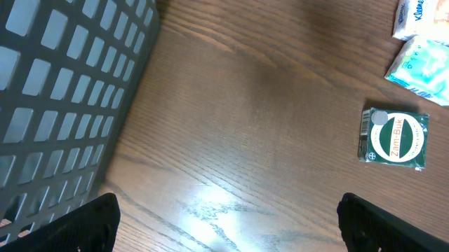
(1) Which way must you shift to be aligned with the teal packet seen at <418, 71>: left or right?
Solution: right
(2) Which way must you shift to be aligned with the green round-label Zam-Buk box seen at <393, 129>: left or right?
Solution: right
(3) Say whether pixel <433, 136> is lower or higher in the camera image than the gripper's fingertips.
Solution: higher
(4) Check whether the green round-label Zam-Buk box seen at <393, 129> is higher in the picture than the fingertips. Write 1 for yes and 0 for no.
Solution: 1
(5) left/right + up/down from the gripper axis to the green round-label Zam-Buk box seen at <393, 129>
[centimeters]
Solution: right by 19.1 cm and down by 4.4 cm
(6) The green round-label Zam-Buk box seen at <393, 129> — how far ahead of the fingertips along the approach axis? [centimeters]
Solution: 15.9 cm
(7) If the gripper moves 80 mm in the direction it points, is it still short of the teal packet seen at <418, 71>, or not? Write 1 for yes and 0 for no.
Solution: 1
